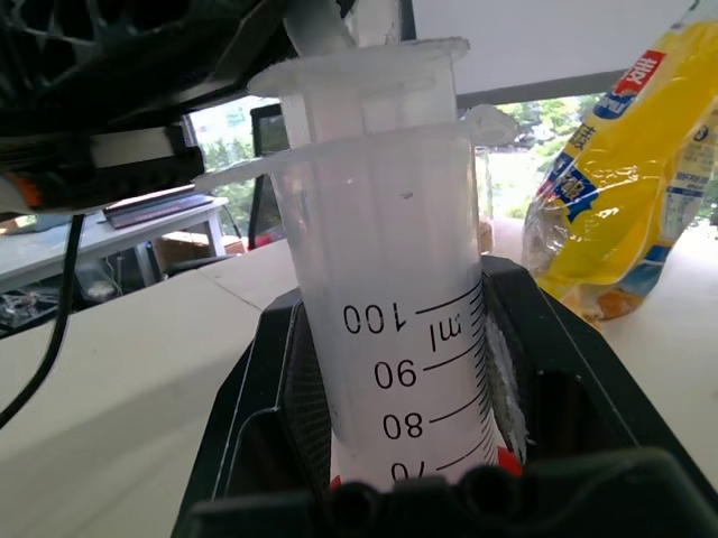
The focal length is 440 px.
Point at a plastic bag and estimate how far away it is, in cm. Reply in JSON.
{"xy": [619, 195], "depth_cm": 25.9}
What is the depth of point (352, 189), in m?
0.067
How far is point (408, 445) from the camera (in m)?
0.079
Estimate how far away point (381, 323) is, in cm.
7.2
